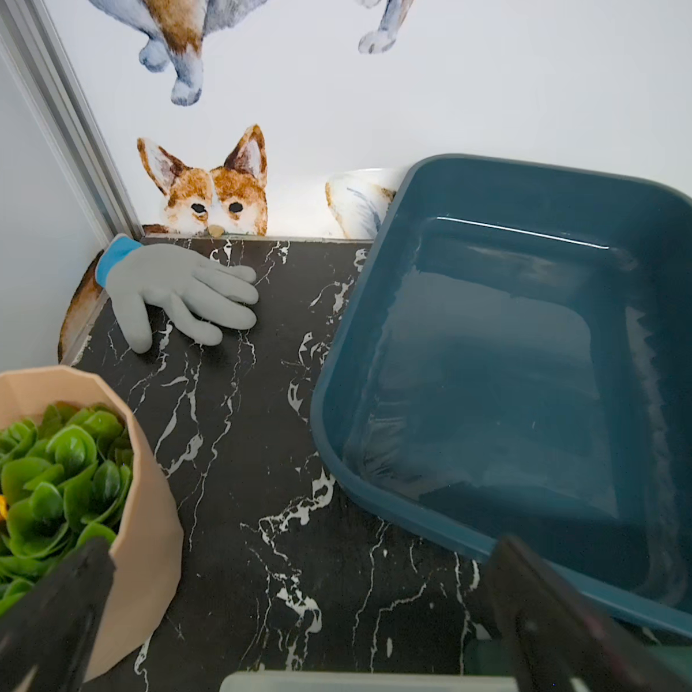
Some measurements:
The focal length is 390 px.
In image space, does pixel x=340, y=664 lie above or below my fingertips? Below.
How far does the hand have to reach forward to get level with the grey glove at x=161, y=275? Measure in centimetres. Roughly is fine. About 31 cm.
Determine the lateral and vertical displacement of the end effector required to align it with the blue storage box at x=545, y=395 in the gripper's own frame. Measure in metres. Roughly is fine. Right: 0.19 m and down: 0.09 m.
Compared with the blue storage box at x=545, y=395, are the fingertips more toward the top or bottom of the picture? Bottom.
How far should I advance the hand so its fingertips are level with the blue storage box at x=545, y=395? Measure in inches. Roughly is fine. About 8 in.
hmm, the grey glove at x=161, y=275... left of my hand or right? Left.
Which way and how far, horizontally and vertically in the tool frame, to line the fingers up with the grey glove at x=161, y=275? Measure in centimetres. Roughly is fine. Left: 14 cm and down: 3 cm.
